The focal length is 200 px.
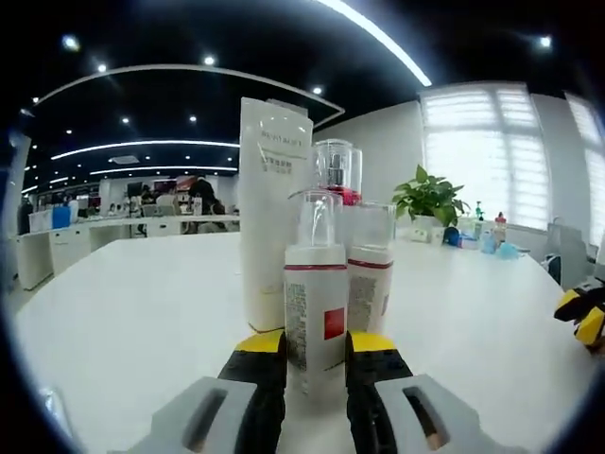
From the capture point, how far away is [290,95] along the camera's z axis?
2.356 m

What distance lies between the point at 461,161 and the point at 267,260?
242.7 centimetres

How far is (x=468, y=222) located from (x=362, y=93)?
2.284 m

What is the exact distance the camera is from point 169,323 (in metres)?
0.146

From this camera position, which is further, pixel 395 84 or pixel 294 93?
pixel 294 93

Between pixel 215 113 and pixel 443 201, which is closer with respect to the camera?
pixel 443 201

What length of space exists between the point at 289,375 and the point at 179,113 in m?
4.008

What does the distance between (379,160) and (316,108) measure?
1.326 meters

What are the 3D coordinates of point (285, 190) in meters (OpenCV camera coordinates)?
(-0.015, -0.028, 0.113)

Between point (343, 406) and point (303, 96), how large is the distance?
3.135m

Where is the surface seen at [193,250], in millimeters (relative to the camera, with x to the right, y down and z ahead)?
(-308, 30, 459)

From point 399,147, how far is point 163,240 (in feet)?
8.518

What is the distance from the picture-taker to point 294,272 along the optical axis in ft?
0.291

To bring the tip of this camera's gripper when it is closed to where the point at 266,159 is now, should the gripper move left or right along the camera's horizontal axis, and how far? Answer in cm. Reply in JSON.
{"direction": "left", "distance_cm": 2.3}

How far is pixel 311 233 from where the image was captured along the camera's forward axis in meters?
0.092

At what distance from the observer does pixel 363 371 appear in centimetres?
6.6

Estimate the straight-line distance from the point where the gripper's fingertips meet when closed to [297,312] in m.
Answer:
0.039

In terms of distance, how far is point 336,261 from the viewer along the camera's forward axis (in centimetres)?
8.9

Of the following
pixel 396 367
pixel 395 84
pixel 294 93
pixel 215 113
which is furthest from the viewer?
pixel 215 113

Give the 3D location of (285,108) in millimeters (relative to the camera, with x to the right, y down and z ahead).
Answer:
(-17, -84, 108)

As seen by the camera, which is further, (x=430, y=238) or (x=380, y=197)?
(x=380, y=197)

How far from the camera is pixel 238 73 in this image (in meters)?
1.720

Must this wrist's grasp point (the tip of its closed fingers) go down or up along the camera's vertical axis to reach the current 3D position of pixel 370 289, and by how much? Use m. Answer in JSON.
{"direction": "up", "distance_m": 0.020}

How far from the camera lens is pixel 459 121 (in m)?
1.518

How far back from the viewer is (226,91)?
7.089 ft

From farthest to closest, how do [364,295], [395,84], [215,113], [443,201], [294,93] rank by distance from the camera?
[215,113]
[294,93]
[395,84]
[443,201]
[364,295]

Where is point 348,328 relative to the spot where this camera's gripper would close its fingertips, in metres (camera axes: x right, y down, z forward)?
(0.026, 0.006, -0.009)
